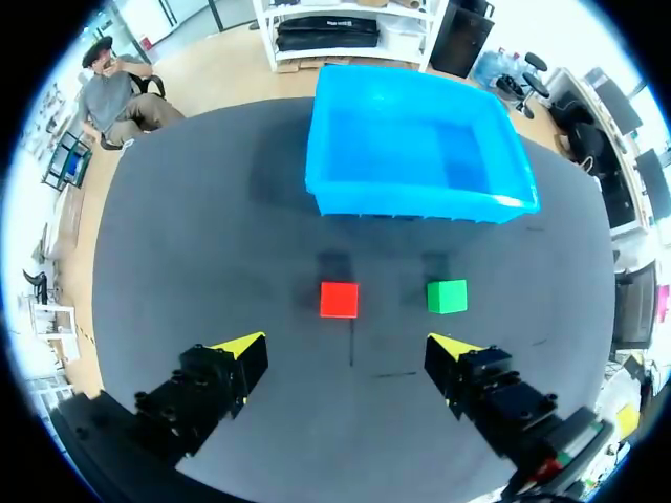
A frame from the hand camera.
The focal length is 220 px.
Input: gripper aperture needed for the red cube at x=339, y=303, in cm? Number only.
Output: 2.9
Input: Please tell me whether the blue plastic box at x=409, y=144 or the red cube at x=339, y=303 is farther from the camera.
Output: blue plastic box
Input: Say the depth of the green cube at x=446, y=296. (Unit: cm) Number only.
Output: 18.1
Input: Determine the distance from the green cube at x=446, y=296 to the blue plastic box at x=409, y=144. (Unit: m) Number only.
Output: 0.178
